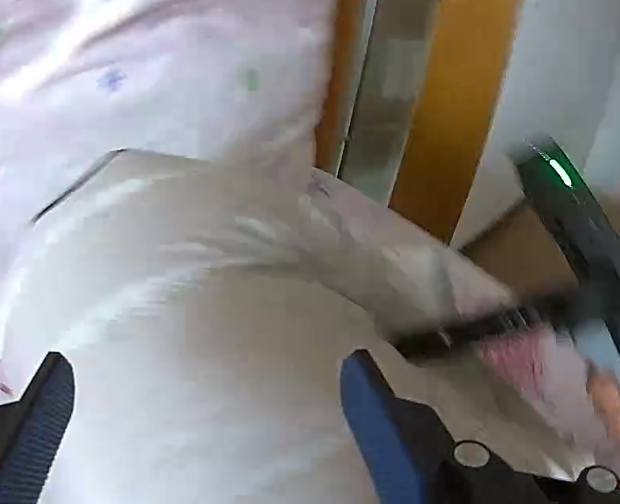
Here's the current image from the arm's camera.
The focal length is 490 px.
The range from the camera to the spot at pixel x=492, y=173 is 6.0 ft.
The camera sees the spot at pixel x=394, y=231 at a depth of 2.2 ft.
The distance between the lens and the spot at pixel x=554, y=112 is 7.1 ft.
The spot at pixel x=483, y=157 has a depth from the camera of 5.4 ft.
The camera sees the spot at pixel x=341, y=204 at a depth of 2.3 ft.
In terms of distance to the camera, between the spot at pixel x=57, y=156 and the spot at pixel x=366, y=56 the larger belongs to the spot at pixel x=366, y=56.
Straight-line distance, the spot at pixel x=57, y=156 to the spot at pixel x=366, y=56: 4.1 ft.
